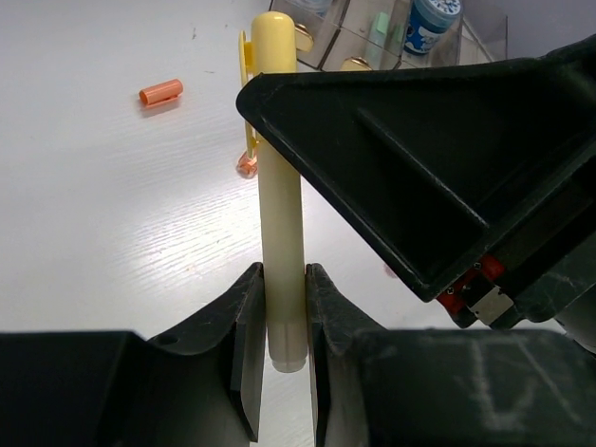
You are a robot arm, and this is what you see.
Q1. Which is closest to the camera between the point at [277, 279] and the point at [540, 200]?
A1. point at [540, 200]

Q2. Which is closest to the camera between the point at [277, 143] and the point at [71, 300]?
A2. point at [277, 143]

Q3. Which is closest to the camera between the point at [214, 173] and the point at [316, 321]?
A3. point at [316, 321]

Q4. I need to know: is the point at [389, 239] over 4.5 cm from the camera? (Y/N)
A4. Y.

Q5. how far is the point at [277, 279] from the point at [214, 173] in real life
In cm, please.
A5. 25.9

